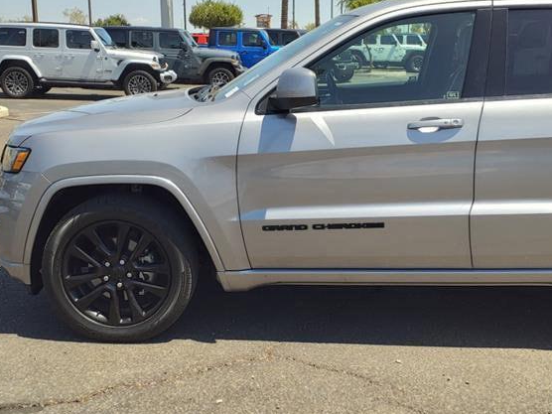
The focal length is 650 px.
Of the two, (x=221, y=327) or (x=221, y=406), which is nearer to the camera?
(x=221, y=406)

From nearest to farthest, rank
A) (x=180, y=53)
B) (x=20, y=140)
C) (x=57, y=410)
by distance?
(x=57, y=410)
(x=20, y=140)
(x=180, y=53)

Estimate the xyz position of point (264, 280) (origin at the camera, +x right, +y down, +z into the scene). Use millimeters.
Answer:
(-60, 387, 3441)

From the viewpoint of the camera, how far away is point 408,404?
2.96 metres

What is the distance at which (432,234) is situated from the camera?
10.7 feet

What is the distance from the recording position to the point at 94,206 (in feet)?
11.2

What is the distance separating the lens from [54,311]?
362cm

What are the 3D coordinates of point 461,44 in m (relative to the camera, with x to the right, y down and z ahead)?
(0.94, -0.83, 3.34)

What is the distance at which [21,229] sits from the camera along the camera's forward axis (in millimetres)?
3437

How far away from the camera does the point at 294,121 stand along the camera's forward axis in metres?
3.28

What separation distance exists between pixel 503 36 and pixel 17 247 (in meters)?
2.76

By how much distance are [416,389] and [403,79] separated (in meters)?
1.57

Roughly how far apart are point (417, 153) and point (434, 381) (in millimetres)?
1107

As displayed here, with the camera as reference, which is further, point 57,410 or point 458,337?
point 458,337

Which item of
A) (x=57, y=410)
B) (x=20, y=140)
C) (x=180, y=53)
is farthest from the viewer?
(x=180, y=53)

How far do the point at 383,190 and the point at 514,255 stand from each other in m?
0.73

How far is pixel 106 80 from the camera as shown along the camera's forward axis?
17131mm

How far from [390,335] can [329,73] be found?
1483mm

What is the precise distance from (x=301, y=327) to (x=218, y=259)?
0.72 meters

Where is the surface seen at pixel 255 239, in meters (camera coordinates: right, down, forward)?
(-0.10, 0.17, 3.35)

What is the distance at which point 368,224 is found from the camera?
328 cm

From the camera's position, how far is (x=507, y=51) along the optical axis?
3.31 metres

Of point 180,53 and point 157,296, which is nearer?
point 157,296
